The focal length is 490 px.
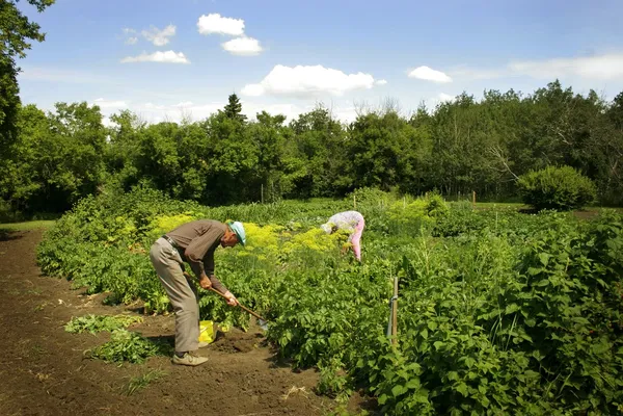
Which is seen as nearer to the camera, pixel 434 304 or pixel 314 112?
pixel 434 304

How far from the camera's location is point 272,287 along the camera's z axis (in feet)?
23.9

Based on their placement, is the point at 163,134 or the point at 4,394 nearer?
the point at 4,394

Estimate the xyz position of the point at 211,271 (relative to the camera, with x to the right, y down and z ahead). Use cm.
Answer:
(-129, 82, 637)

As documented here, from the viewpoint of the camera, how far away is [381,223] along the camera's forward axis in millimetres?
16781

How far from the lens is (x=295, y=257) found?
343 inches

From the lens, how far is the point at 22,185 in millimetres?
28141

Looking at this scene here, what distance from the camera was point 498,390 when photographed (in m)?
3.78

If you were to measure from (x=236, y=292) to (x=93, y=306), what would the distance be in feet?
10.7

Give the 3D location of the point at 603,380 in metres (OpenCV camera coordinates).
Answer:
(2.31, 1.36, 3.89)

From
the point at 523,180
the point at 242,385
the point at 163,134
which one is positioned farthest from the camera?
the point at 163,134

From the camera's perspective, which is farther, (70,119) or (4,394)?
(70,119)

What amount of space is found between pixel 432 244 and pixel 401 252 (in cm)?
99

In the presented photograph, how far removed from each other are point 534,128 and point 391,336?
38.3 metres

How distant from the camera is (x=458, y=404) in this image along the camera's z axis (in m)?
3.90

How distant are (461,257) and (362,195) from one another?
20.5 metres

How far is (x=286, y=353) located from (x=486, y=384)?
285 centimetres

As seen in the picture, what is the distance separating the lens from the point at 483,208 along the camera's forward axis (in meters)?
25.6

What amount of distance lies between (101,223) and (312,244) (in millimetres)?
8250

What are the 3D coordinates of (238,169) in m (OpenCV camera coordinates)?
(-5.23, -2.78, 35.22)

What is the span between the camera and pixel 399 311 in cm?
563

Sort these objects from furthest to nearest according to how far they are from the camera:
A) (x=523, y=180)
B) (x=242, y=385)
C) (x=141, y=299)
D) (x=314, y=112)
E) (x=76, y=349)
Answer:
1. (x=314, y=112)
2. (x=523, y=180)
3. (x=141, y=299)
4. (x=76, y=349)
5. (x=242, y=385)

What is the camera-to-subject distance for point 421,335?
4.32 meters
